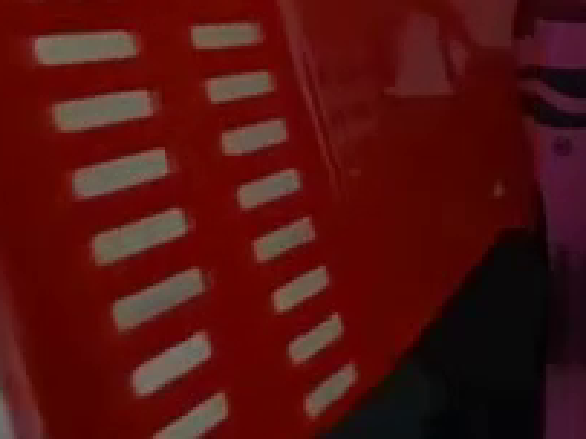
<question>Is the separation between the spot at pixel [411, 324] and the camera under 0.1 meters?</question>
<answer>nope</answer>
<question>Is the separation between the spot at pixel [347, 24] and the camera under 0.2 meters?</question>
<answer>yep</answer>
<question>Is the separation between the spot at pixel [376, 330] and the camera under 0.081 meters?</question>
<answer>nope</answer>
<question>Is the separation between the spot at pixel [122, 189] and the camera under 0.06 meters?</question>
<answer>nope</answer>
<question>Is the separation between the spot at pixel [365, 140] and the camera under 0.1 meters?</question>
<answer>nope</answer>
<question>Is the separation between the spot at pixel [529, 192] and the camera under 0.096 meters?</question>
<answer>nope</answer>
